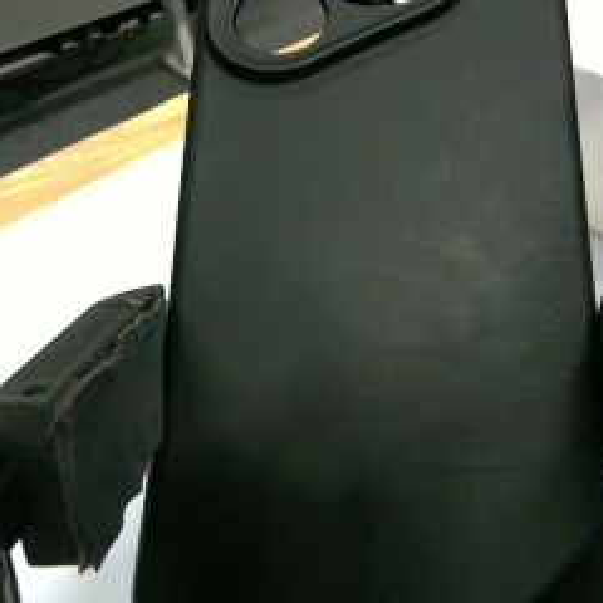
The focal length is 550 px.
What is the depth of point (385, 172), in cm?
9.1
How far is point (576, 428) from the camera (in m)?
0.081
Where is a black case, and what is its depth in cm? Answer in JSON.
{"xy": [385, 468], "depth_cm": 7.9}
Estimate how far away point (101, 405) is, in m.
0.068
